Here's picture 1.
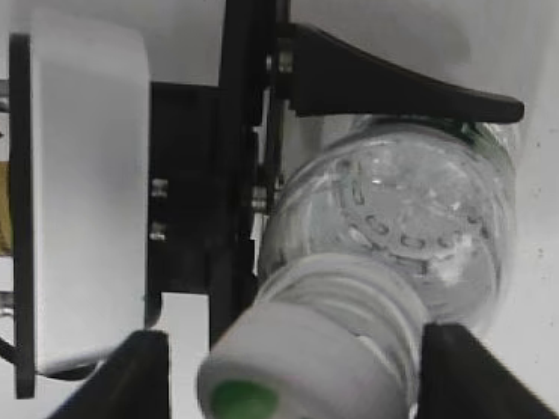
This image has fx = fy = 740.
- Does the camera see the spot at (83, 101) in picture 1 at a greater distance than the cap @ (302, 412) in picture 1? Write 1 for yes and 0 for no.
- 1
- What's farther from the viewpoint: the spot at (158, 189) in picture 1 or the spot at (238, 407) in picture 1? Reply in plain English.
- The spot at (158, 189) in picture 1 is further.
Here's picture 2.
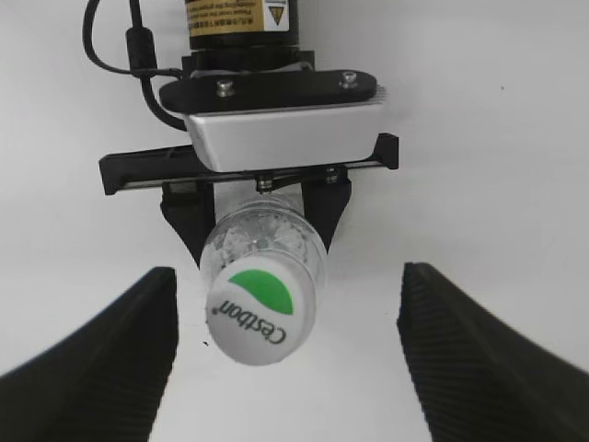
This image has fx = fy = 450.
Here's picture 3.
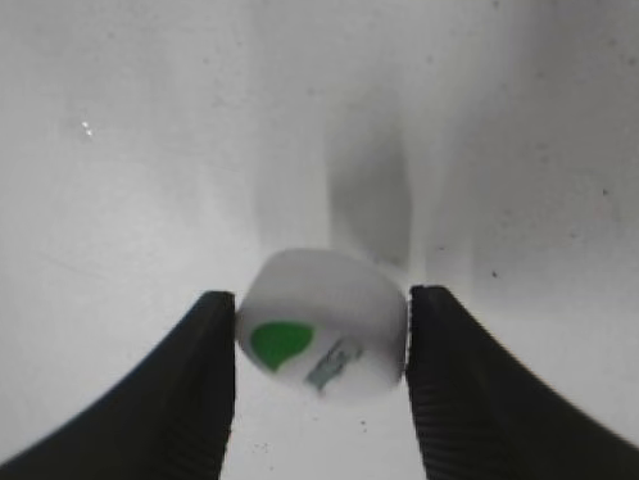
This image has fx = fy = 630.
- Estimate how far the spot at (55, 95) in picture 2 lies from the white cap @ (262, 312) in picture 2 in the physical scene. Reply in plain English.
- They're about 9.8 inches apart.
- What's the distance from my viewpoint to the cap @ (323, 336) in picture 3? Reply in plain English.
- It's roughly 4.2 inches from the lens.
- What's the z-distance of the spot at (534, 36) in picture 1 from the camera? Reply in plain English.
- Looks like 10.2 inches.
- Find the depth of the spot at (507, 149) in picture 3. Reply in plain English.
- That's 4.3 inches.
